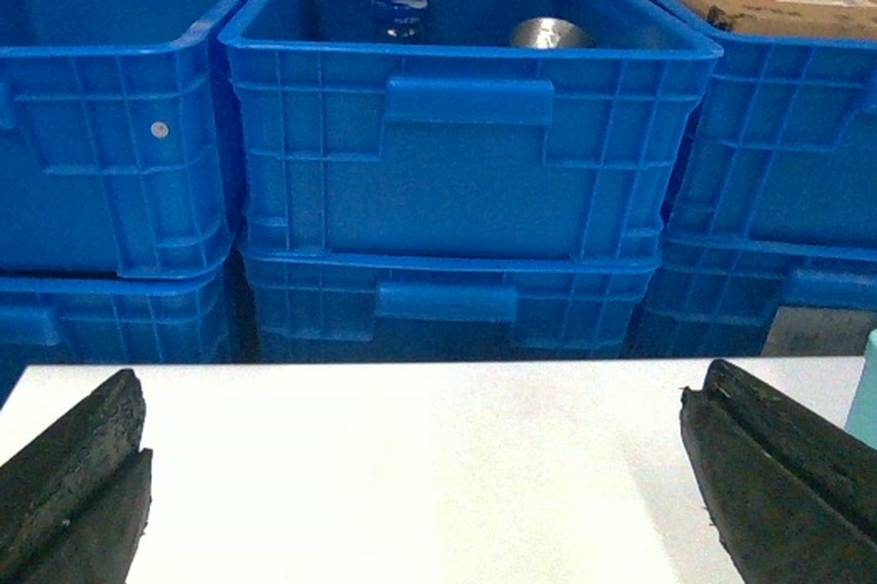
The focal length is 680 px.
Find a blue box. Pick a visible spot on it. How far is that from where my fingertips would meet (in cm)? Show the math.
Where the fingertips would meet: at (420, 377), depth ≈ 10.0 cm
Blue box: at (461, 143), depth ≈ 44.8 cm
Forward = object depth - fingertip depth = 44.8 - 10.0 = 34.8 cm
Right of the fingertips ≈ 5.8 cm
Down from the fingertips ≈ -7.7 cm
Distance = √(forward² + right² + down²) = √(34.8² + 5.8² + (-7.7)²) = 36.1 cm
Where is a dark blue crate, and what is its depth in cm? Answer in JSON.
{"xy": [784, 163], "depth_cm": 48.9}
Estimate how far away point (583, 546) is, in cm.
35.6
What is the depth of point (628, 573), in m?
0.34
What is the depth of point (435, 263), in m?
0.49
